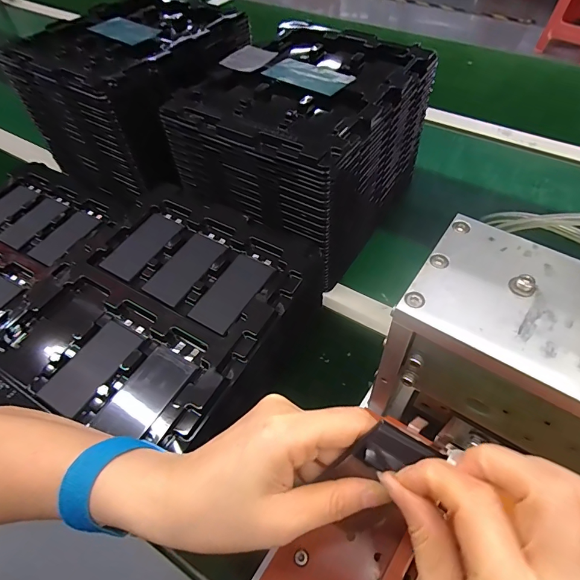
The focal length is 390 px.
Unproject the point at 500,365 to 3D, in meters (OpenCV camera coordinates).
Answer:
(0.098, 0.035, 0.179)

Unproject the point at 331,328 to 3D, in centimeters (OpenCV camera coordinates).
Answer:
(5.1, 4.7, 47.5)

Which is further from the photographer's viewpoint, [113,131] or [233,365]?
[113,131]

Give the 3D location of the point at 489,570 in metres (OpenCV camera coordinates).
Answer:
(0.070, 0.098, 0.133)

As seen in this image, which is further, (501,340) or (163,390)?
(163,390)

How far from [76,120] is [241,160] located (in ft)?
0.843

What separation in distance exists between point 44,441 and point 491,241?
289 mm

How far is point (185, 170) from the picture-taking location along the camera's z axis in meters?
0.490

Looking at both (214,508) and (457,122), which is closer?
(214,508)

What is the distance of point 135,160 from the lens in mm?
534

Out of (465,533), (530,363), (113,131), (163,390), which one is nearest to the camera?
(465,533)

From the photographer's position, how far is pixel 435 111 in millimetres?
684

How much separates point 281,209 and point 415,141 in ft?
0.869

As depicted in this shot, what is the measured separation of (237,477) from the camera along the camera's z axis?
18.8 cm

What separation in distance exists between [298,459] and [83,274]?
30.7 centimetres

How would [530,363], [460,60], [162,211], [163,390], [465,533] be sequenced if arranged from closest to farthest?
[465,533]
[530,363]
[163,390]
[162,211]
[460,60]

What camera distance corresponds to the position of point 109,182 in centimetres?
60.0

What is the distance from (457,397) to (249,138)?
0.973ft

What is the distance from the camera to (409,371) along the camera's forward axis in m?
0.235

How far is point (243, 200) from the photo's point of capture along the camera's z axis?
0.457 metres

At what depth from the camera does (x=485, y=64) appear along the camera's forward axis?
801mm

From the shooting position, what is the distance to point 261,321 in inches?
13.49

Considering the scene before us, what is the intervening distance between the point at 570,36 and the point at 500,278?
2.786m
